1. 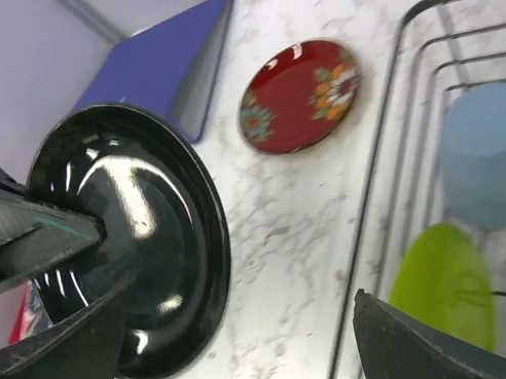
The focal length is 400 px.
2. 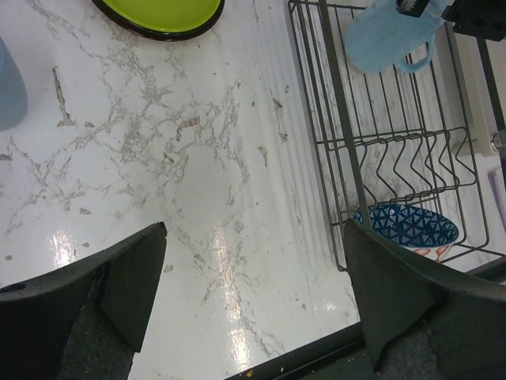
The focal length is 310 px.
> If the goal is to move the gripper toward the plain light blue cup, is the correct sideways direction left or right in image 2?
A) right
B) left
B
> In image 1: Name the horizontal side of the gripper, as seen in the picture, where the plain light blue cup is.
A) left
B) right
B
